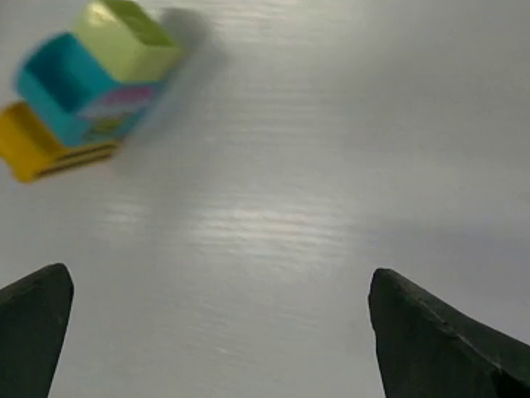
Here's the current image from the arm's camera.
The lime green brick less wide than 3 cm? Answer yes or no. no
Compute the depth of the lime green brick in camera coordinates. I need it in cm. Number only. 22.7
